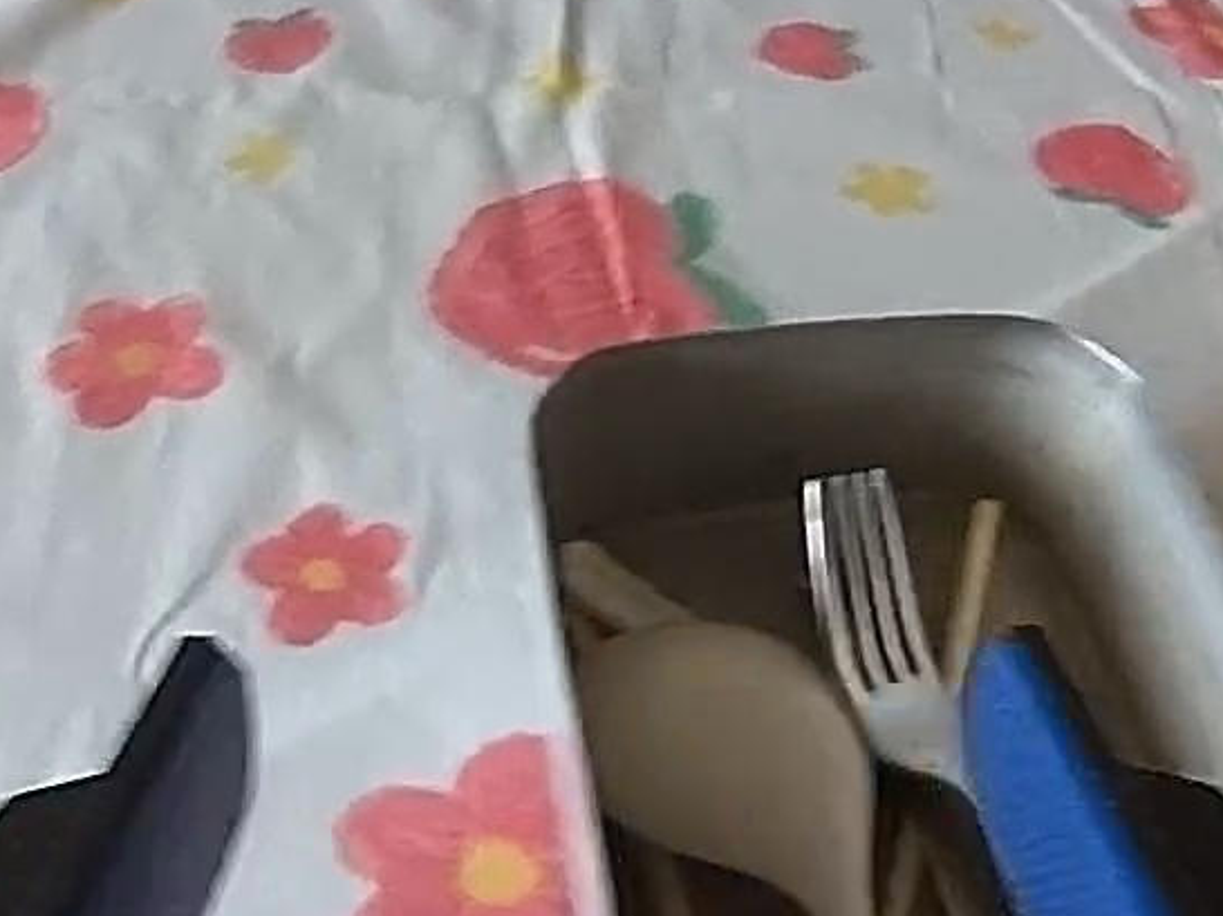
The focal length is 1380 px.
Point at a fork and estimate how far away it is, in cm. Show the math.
Position in the image: (861, 567)
Endpoints: (832, 475), (924, 775)
Size in the image = √((924 - 832)² + (775 - 475)²) = 314 px
Physical size ≈ 5.7 cm
Distance = focal length · physical size / size in the image = 1380 · 5.7 / 314 = 25.1 cm
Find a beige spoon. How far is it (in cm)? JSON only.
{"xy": [724, 740], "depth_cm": 22.4}
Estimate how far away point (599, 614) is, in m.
0.269
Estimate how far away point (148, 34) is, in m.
0.426
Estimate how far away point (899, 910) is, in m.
0.229
